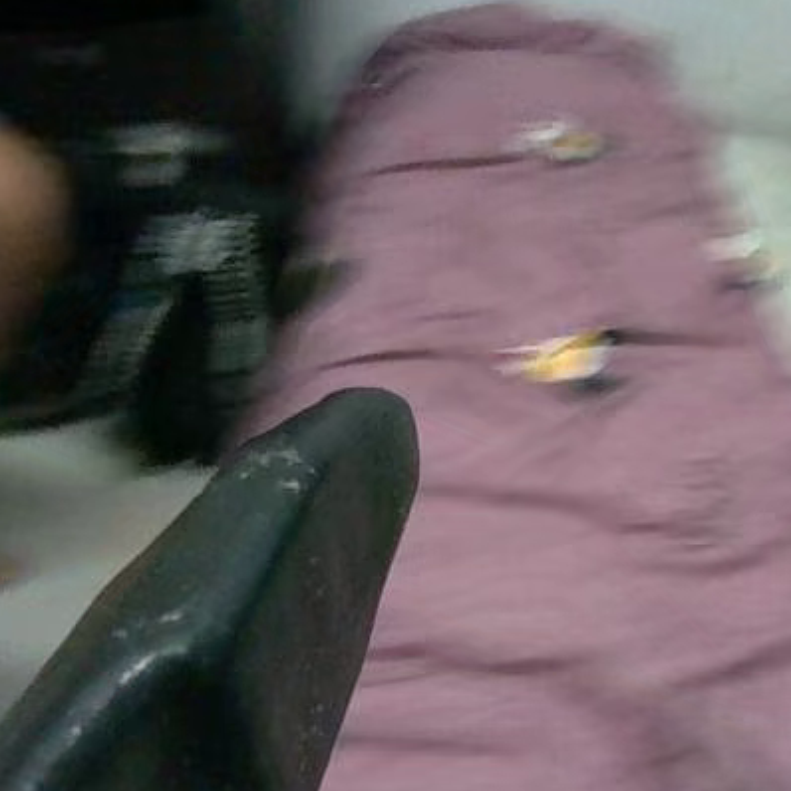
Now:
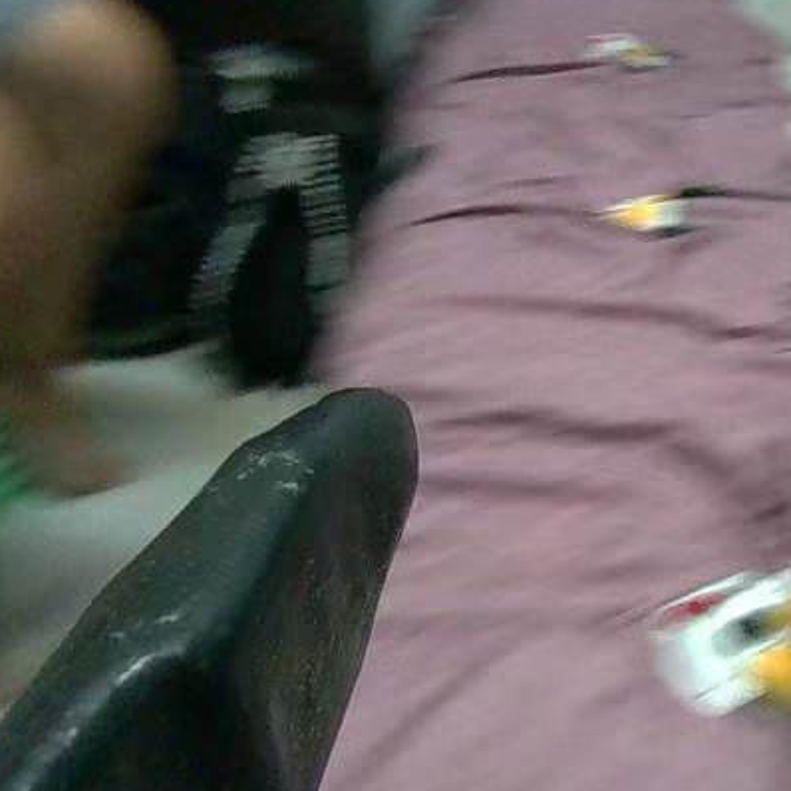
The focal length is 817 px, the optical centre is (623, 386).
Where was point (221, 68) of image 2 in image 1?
[124, 145]
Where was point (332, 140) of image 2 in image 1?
[244, 222]
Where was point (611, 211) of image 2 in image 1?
[526, 358]
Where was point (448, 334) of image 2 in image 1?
hidden
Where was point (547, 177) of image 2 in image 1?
[465, 310]
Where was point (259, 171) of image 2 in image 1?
[162, 254]
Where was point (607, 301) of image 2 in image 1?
[518, 483]
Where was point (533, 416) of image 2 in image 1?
[434, 647]
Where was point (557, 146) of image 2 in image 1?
[478, 266]
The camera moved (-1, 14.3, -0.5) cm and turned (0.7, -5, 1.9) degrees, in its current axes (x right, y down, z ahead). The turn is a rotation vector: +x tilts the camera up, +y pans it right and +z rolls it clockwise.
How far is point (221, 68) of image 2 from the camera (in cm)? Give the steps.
Same point in image 1: (124, 145)
Lens distortion: small
Corrected for the turn = (124, 145) rotated by (-0.7, 5, -1.9) degrees = (212, 182)
Shift in y = 182 - 68 = 114 px
Pixels from centre = 182 - 386 = -204 px
Depth = (focal length · move down - pixels from centre · move ahead) / shift = (817 · 14.3 - (-204) · (-0.5)) / 114 = (11683.1 - 102) / 114 = 11581.1 / 114 = 101.6 cm
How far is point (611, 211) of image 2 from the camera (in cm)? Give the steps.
Same point in image 1: (526, 358)
Lens distortion: small
Corrected for the turn = (526, 358) rotated by (-0.7, 5, -1.9) degrees = (597, 370)
Shift in y = 370 - 211 = 159 px
Pixels from centre = 370 - 386 = -16 px
Depth = (focal length · move down - pixels from centre · move ahead) / shift = (817 · 14.3 - (-16) · (-0.5)) / 159 = (11683.1 - 8) / 159 = 11675.1 / 159 = 73.4 cm
